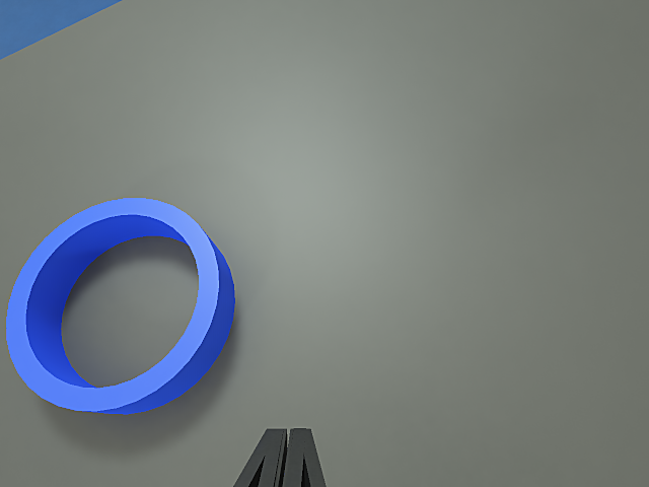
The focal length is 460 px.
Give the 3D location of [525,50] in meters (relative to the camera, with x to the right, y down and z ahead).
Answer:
(0.110, -0.106, 0.254)

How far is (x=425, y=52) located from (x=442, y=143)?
6.2 cm

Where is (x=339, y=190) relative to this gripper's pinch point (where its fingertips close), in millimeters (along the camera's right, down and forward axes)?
(16, -78, 123)

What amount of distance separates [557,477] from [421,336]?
0.071 meters

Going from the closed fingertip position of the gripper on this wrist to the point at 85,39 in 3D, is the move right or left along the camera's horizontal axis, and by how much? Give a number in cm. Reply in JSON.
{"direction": "left", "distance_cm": 14.3}

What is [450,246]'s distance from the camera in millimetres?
215

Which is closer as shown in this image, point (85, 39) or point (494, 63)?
point (494, 63)

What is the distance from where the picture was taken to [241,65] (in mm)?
271

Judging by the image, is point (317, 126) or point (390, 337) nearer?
point (390, 337)

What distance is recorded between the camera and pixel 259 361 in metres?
0.203

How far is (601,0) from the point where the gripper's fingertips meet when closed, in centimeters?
29.3

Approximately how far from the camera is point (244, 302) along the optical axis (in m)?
0.214

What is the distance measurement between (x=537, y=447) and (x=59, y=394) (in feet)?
0.617

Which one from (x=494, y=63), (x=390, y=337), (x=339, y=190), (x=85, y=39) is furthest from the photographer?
(x=85, y=39)

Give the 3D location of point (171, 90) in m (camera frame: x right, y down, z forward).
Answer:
(-0.089, -0.089, 0.269)

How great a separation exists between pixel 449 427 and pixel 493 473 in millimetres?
22

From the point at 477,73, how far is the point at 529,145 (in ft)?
0.170

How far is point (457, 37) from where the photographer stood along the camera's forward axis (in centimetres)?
26.3

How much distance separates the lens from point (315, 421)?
7.53 inches

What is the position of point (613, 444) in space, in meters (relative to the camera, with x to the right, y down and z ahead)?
(0.110, 0.077, 0.177)

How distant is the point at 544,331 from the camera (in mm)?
196

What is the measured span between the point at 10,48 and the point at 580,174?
77.58 inches

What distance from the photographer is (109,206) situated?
214 millimetres

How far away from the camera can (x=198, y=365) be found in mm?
192

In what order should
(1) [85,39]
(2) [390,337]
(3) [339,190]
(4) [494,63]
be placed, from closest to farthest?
(2) [390,337] < (3) [339,190] < (4) [494,63] < (1) [85,39]

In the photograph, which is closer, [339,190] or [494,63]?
[339,190]
